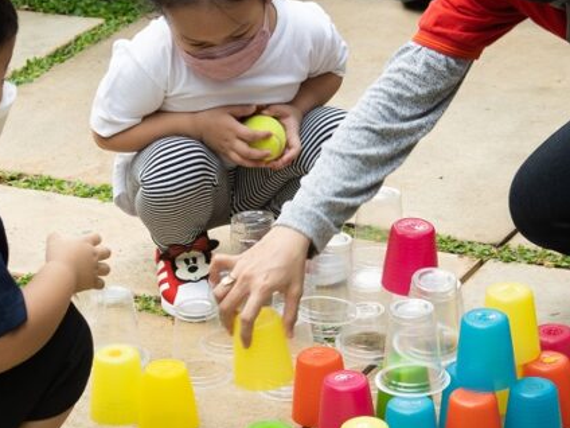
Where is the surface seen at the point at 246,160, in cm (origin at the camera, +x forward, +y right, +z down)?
(359, -9, -12)

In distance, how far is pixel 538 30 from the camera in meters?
5.13

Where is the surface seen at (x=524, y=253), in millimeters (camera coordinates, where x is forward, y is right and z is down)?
(3769, 561, 92)

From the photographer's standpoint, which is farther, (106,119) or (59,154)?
(59,154)

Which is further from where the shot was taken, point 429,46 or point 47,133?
point 47,133

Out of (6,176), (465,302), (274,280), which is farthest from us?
(6,176)

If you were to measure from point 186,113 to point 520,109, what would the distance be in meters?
1.28

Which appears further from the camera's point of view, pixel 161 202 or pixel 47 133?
pixel 47 133

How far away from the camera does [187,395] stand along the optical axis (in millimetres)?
3109

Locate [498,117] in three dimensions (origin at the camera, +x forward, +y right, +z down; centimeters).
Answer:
(451, 60, -27)

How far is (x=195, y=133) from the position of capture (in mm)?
3602

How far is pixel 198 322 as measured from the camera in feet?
11.7

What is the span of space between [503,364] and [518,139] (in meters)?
1.44

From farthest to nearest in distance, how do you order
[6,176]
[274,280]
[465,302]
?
1. [6,176]
2. [465,302]
3. [274,280]

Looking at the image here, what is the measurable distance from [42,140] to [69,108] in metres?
0.24

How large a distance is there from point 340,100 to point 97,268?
2.00 metres

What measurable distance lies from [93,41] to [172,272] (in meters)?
1.81

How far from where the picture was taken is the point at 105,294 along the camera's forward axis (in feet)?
11.4

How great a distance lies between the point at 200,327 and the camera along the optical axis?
11.6ft

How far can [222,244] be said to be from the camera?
392 centimetres

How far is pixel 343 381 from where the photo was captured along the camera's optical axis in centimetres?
300

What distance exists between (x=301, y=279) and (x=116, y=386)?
0.44 meters

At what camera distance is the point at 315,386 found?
310 cm
